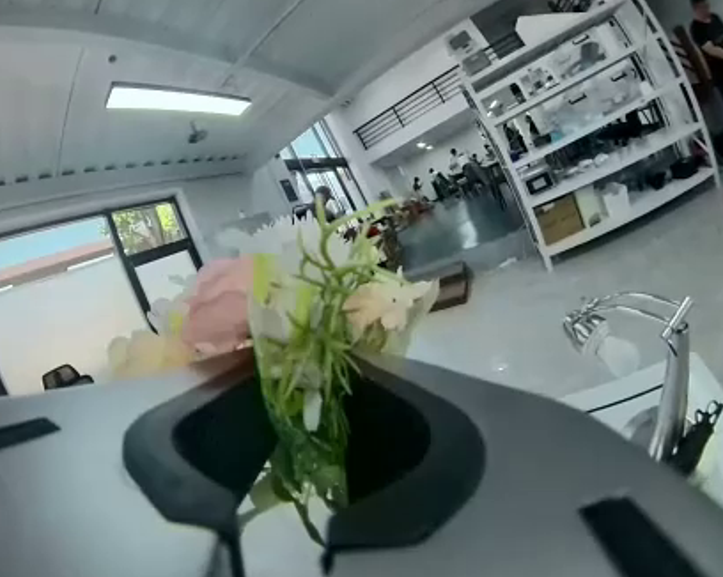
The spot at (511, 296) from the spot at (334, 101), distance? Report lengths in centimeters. 289.3cm
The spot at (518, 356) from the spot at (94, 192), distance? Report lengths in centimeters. 400.9cm
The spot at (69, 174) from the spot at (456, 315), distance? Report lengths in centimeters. 405.4cm
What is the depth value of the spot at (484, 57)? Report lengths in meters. 1.830m
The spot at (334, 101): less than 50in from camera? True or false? false
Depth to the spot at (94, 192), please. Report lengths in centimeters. 181.7cm
